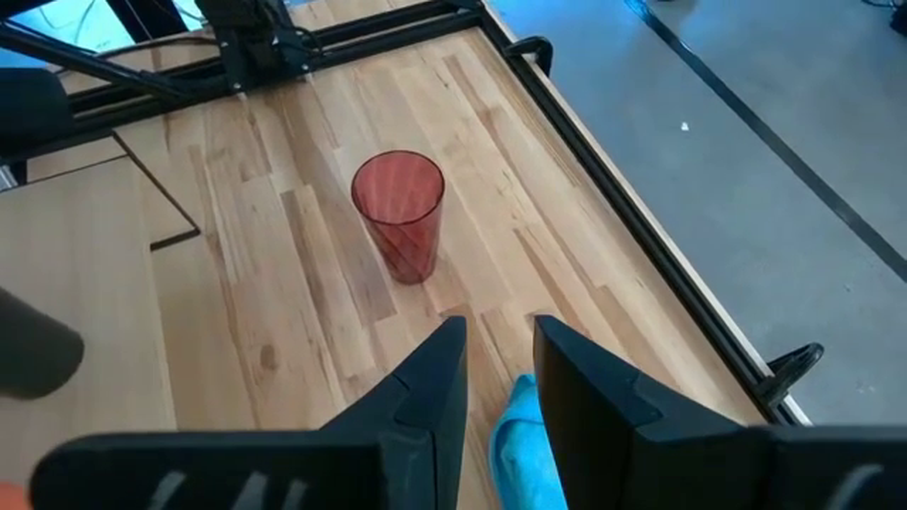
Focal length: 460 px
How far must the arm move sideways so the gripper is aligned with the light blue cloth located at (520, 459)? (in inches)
1.7in to the right
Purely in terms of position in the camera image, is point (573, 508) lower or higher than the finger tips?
lower
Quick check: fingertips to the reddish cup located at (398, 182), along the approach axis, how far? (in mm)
386mm
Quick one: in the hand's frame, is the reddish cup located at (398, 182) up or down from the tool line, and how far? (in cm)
4.1cm down
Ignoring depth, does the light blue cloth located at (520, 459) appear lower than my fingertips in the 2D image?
yes
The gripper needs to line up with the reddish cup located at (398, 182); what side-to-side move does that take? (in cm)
7.8cm to the left
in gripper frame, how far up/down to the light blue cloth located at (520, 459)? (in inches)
10.7in down
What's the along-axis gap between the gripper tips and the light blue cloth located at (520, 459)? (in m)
0.241m
